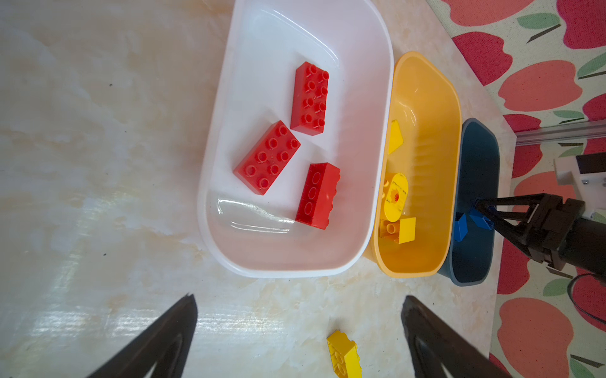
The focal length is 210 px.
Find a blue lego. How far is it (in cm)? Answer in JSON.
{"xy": [474, 213], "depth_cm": 37.3}
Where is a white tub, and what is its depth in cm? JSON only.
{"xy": [333, 34], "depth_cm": 23.8}
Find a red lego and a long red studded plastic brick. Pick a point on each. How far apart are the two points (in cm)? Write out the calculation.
Red lego: at (323, 174), depth: about 22.3 cm
Long red studded plastic brick: at (268, 158), depth: about 20.0 cm
Gap across the image: about 5.6 cm
Depth gap = 22.3 - 20.0 = 2.3 cm
Straight-line distance = sqrt(gap across the image^2 + depth gap^2) = sqrt(5.6^2 + 2.3^2) = 6.1 cm
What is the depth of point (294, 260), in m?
0.185
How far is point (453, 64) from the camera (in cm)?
43.3
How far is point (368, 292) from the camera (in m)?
0.309
